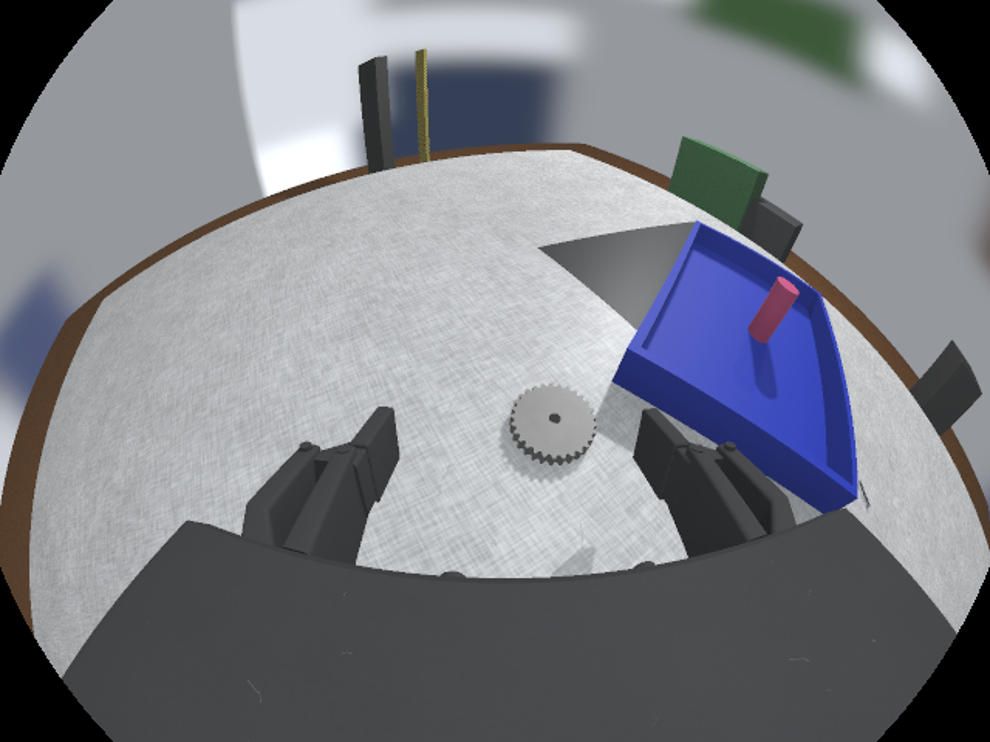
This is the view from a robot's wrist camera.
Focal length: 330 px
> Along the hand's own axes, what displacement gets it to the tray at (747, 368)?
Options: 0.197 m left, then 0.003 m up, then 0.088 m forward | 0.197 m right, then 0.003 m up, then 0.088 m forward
0.197 m right, then 0.003 m up, then 0.088 m forward
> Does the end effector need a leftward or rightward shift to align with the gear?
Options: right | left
right
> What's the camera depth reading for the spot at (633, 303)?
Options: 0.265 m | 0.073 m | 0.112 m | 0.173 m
0.265 m
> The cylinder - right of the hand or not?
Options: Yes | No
Yes
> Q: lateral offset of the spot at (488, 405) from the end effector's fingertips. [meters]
0.015 m left.
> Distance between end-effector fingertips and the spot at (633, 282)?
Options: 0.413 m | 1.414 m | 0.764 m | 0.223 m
0.223 m
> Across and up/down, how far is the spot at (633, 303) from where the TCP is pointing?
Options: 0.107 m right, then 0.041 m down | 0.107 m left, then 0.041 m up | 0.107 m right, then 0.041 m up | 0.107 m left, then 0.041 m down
0.107 m right, then 0.041 m up
